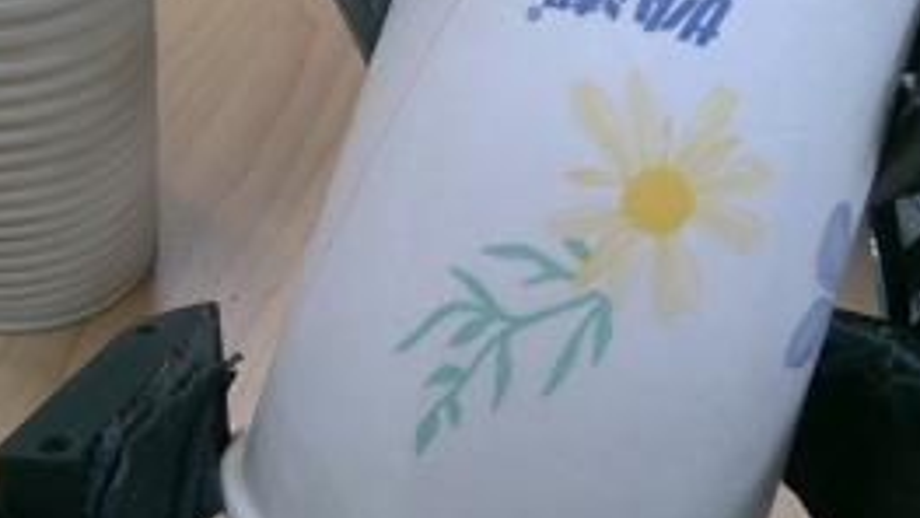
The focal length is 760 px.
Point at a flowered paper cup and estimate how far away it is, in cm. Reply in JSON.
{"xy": [508, 453], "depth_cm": 7.3}
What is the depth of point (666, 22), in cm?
6.0
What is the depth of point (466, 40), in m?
0.07
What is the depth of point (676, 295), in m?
0.06
